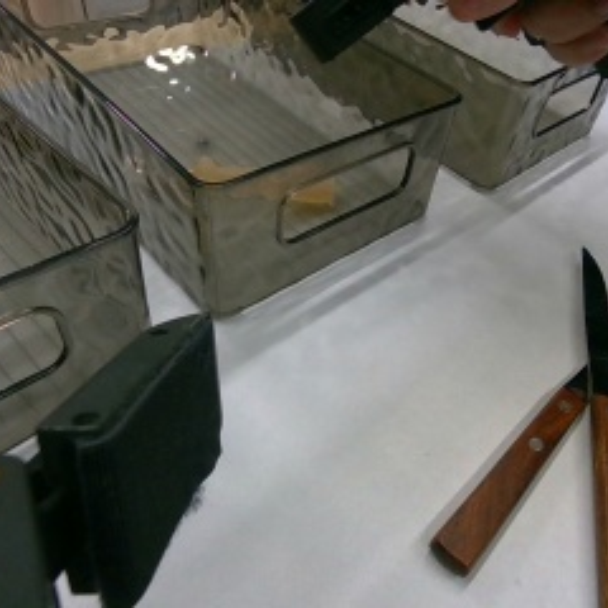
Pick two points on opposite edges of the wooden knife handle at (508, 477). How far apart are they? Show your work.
True size ≈ 1.5 cm
Edges: (494, 465), (525, 491)
Size in pixels = √((525 − 494)² + (491 − 465)²) = 40 px
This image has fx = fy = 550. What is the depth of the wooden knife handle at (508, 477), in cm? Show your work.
Depth = focal length × true size / size in pixels = 550 × 1.5 / 40 = 20.6 cm
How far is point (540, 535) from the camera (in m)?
0.209
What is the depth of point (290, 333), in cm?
25.7
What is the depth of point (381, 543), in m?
0.198
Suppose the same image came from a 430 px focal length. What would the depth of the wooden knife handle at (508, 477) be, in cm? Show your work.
Depth = focal length × true size / size in pixels = 430 × 1.5 / 40 = 16.1 cm
